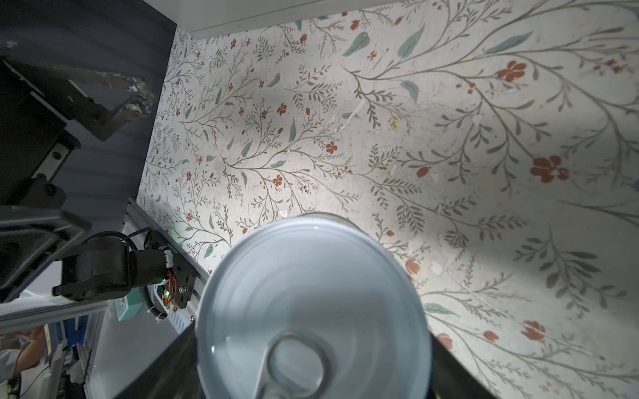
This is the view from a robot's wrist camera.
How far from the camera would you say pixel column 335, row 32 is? 10.9 in
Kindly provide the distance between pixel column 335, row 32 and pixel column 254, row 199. 9.1 in
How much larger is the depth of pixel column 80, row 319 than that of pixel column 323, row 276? 26.7 in
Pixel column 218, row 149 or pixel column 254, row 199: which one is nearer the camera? pixel column 254, row 199
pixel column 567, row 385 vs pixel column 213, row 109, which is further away pixel column 213, row 109
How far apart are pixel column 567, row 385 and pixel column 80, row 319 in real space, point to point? 45.0 in
